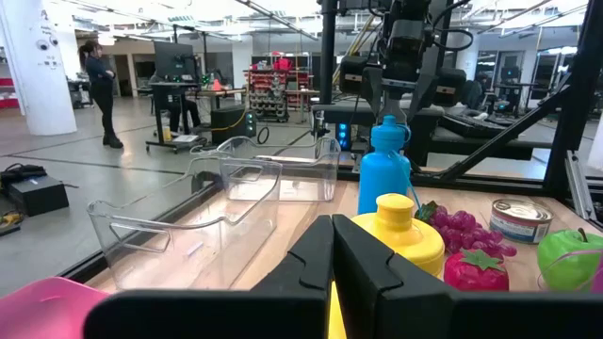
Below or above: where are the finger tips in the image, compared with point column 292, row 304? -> Above.
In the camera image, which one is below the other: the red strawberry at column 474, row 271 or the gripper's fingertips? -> The red strawberry at column 474, row 271.
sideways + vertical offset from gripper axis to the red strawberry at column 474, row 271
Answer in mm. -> Right by 166mm, down by 149mm.
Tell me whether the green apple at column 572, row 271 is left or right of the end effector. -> Right.
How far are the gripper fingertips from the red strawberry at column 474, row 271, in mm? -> About 277mm.
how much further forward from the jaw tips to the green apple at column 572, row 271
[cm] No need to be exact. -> About 19cm.
